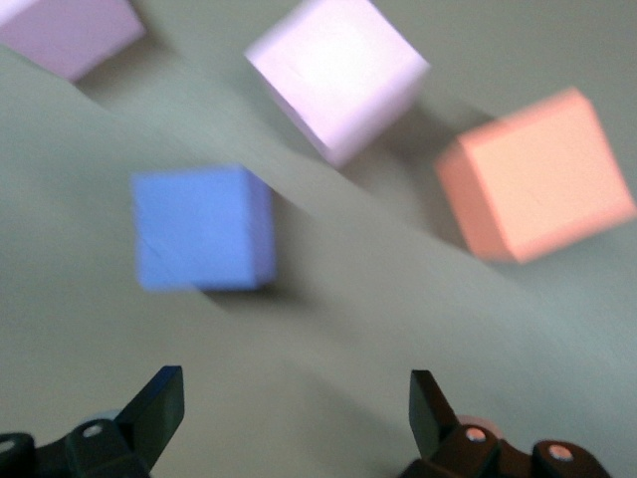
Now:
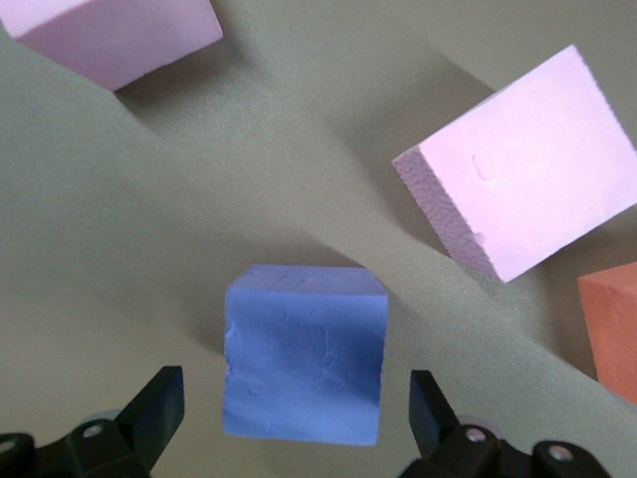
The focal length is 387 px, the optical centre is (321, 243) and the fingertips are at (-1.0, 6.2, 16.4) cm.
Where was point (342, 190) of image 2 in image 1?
[237, 124]
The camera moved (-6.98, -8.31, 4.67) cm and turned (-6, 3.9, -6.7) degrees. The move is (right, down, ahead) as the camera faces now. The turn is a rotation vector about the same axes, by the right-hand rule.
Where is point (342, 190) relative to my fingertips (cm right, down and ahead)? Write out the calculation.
Same point in image 1: (237, 124)
Lens distortion: small
Corrected for the turn = (237, 124) rotated by (6, -3.9, 6.7) degrees = (223, 64)
Parallax in y = 64 − 190 = -126 px
Pixels from centre = 64 − 243 = -179 px
Depth = (focal length × move down − pixels from centre × move ahead) ÷ parallax = (387 × (-8.31) − (-179) × 4.67) ÷ (-126) = (-3215.97 − (-835.93)) ÷ (-126) = -2380.04 ÷ (-126) = 18.9 cm
Right of the camera = (x − centre x) × depth ÷ focal length = (342 − 321) × 18.9 ÷ 387 = 1.0 cm
Down from the camera = (y − centre y) × depth ÷ focal length = (190 − 243) × 18.9 ÷ 387 = -2.6 cm
Offset = (right, down, depth) − fingertips = (1.0, -2.6, 18.9) − (-1.0, 6.2, 16.4) = (2.0, -8.8, 2.5) cm
Between the fingers? no
